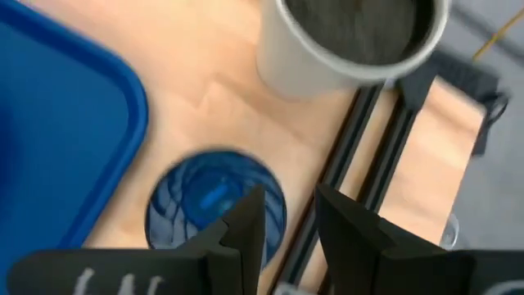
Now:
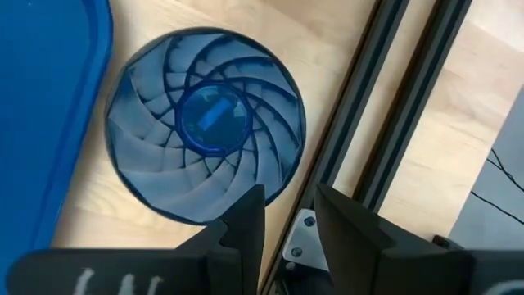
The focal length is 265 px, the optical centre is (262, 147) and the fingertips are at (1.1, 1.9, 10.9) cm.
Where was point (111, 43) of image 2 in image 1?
[146, 133]
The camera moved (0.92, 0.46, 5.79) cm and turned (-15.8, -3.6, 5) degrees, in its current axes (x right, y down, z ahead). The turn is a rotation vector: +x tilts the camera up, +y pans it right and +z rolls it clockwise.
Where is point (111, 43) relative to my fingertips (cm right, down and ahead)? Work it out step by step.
In image 1: (146, 133)
Lens distortion: small
With the camera's turn undone = (146, 133) rotated by (15.8, 3.6, -5) degrees = (156, 68)
Disparity in x = 156 - 111 = 45 px
Pixels from centre = 156 - 262 = -106 px
Depth = (focal length * move right - pixels from centre * move ahead) / disparity = (265 * 0.92 - (-106) * 5.79) / 45 = (243.8 - (-613.74)) / 45 = 857.54 / 45 = 19.1 cm
Right of the camera ≈ -11.1 cm
Down from the camera ≈ -7.6 cm
From the fingertips = (right, down, depth) - fingertips = (-11.1, -7.6, 19.1) - (1.1, 1.9, 10.9) = (-12.2, -9.5, 8.2) cm
Between the fingers? no
